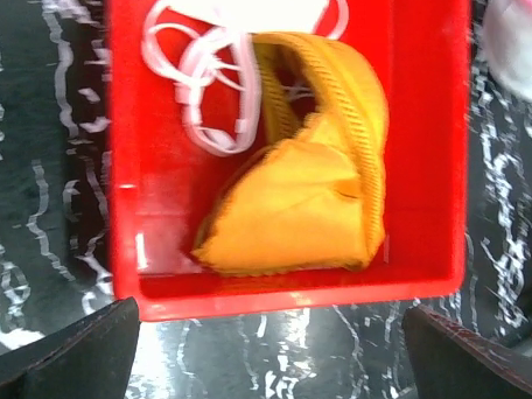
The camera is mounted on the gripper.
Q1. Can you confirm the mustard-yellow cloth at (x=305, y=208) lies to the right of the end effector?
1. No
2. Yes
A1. 2

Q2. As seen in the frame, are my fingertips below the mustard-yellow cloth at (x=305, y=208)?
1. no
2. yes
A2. 2

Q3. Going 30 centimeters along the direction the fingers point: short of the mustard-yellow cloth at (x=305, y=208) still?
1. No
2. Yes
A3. 1

